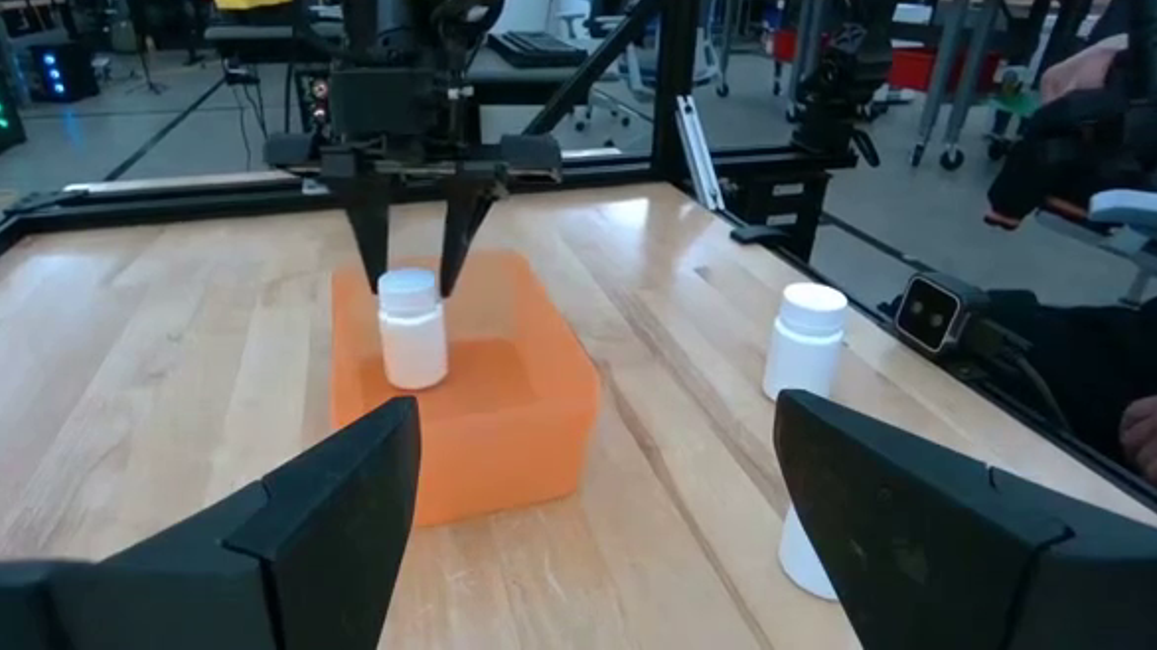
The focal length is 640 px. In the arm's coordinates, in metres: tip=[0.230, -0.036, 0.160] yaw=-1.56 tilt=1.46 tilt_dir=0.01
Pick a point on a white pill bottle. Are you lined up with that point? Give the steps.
White pill bottle: at (413, 328)
Where the gripper would land if lowered vertically: below the picture
Gap right in the picture ≈ -0.084 m
Gap up in the picture ≈ 0.247 m
Picture right, in the arm's axes = (cos(yaw), sin(yaw)) = (cos(-1.56), sin(-1.56)) = (0.011, -1.000)
Picture up, in the arm's axes = (-sin(yaw), cos(yaw)) = (1.000, 0.011)
Move = gap right × picture right + gap up × picture up = -0.084 × (0.011, -1.000) + 0.247 × (1.000, 0.011) = (0.246, 0.087) m
New position = tip + move = (0.230, -0.036) + (0.246, 0.087) = (0.476, 0.051) m
Length of the move = √(0.246² + 0.087²) = 0.261 m
Lined up (within 0.02 m)? 0.261 ≥ 0.02, so no
